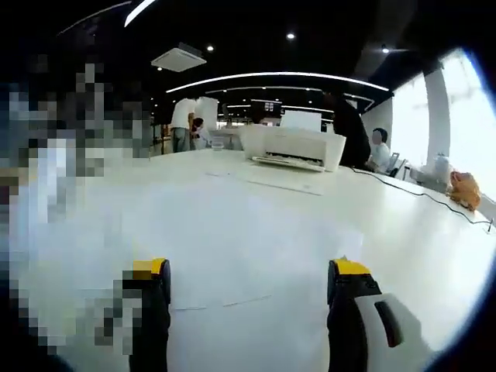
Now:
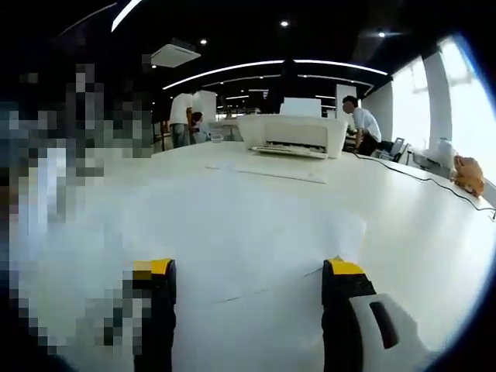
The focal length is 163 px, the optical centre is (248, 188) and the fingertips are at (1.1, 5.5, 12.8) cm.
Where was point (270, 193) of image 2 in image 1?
[266, 203]
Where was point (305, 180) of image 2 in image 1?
[302, 192]
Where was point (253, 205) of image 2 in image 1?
[248, 215]
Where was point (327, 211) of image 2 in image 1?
[321, 224]
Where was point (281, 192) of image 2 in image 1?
[277, 203]
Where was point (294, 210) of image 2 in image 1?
[289, 221]
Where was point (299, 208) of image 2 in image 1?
[294, 219]
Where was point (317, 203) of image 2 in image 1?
[312, 215]
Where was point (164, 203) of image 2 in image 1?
[161, 206]
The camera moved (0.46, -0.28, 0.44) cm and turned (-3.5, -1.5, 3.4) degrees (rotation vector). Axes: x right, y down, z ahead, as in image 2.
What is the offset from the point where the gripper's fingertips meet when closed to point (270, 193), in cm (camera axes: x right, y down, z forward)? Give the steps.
Match in image 1: (266, 203)
Lens distortion: small
With the camera's turn undone = (266, 203) rotated by (3.5, 1.5, -3.4) degrees = (271, 192)
Shift in x = 271 - 270 = 1 px, too small to triangulate
Estimated depth ≈ 26.2 cm
Right of the camera = (x - centre x) * depth / focal length = (270 - 248) * 26.2 / 163 = 3.5 cm
Down from the camera = (y - centre y) * depth / focal length = (193 - 188) * 26.2 / 163 = 0.8 cm
From the fingertips = (right, down, depth) - fingertips = (3.5, 0.8, 26.2) - (1.1, 5.5, 12.8) = (2.4, -4.7, 13.4) cm
Between the fingers? no
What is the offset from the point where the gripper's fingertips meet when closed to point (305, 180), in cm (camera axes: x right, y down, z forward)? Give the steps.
Match in image 1: (302, 192)
Lens distortion: small
With the camera's turn undone = (302, 192) rotated by (3.5, 1.5, -3.4) degrees = (307, 179)
Shift in x = 307 - 305 = 2 px, too small to triangulate
Estimated depth ≈ 32.1 cm
Right of the camera ≈ 11.7 cm
Down from the camera ≈ -1.5 cm
From the fingertips = (right, down, depth) - fingertips = (11.7, -1.5, 32.1) - (1.1, 5.5, 12.8) = (10.6, -7.0, 19.3) cm
Between the fingers? no
